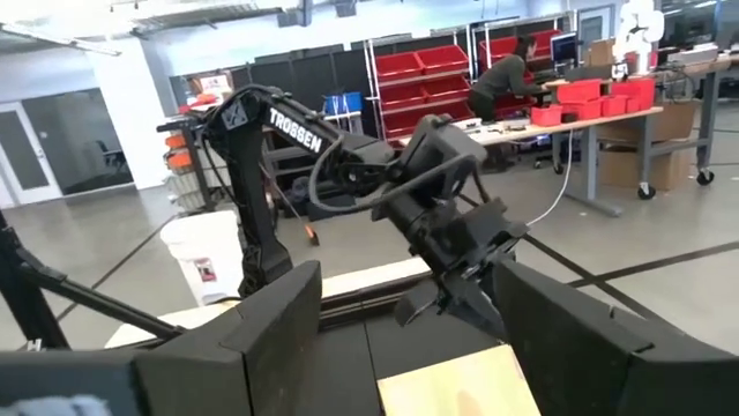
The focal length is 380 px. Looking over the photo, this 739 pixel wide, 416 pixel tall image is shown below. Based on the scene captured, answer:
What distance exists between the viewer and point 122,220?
15.171ft

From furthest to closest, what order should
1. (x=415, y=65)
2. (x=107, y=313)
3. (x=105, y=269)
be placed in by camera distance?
(x=415, y=65)
(x=105, y=269)
(x=107, y=313)

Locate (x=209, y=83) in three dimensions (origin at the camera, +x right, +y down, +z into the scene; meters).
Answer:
(-1.433, -1.121, 3.290)

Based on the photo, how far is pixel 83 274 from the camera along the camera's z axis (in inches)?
126.75

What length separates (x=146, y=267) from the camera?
325.4cm

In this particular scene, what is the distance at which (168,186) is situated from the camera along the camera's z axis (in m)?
2.550

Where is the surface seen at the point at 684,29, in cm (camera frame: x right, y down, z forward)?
(371.9, -214.5, 438.5)

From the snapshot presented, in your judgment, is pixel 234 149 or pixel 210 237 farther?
pixel 210 237

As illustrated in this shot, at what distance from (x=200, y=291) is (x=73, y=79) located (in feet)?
13.915

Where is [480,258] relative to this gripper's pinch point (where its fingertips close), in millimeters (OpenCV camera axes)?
(107, 33, 290)

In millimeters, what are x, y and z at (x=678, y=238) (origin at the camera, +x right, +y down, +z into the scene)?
(2019, 187, 2422)

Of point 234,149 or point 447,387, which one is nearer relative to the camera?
point 447,387

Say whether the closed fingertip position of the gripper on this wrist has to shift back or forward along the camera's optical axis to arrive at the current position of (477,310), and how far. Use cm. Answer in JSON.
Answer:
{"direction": "forward", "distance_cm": 27.0}

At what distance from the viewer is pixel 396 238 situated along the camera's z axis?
3.142 meters

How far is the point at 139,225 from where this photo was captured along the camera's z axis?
14.192 ft

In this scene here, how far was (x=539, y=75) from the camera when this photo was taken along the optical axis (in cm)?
398.5

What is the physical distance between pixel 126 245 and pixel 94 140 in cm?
223.1

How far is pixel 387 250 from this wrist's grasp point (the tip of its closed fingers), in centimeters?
287.0

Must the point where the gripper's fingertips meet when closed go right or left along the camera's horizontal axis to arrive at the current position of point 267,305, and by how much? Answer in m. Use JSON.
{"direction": "left", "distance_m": 0.031}

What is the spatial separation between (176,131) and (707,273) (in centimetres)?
327.9

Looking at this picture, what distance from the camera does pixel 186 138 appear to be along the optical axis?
2.443 metres

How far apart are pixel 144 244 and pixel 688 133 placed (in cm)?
506.2

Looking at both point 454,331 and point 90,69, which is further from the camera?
point 90,69

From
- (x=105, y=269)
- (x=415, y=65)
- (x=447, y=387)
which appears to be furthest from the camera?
(x=415, y=65)

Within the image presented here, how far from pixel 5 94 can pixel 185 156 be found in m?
4.183

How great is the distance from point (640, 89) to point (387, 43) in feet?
9.306

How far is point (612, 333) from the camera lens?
0.206ft
